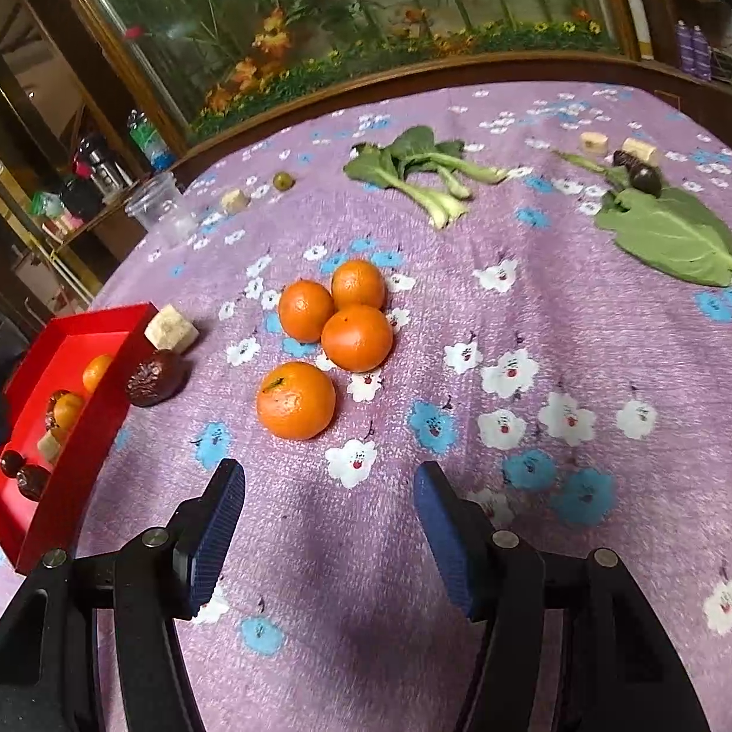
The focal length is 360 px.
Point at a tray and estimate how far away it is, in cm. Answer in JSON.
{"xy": [49, 522], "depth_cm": 17.7}
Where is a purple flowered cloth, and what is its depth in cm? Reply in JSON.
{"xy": [603, 400], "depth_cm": 12.0}
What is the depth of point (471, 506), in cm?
8.8
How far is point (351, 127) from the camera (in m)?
0.452
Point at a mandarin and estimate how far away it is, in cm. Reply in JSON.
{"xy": [295, 394], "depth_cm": 15.3}
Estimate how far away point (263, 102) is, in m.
1.046
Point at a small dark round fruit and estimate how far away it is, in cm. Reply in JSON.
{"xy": [285, 181], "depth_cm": 37.3}
